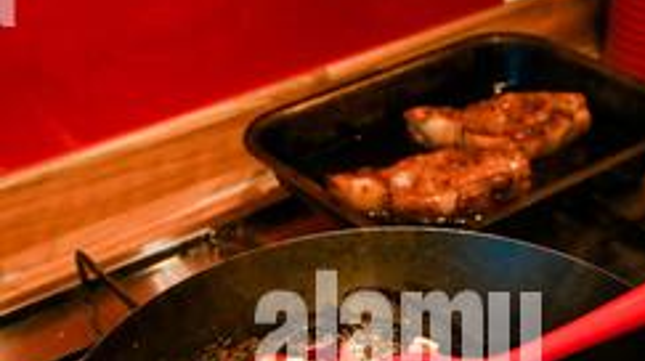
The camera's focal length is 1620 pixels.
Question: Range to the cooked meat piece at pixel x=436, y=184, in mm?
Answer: Looks like 972mm.

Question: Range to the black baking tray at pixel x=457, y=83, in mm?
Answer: Looks like 1083mm.

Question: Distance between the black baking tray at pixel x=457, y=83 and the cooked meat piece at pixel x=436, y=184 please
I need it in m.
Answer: 0.138m or so.

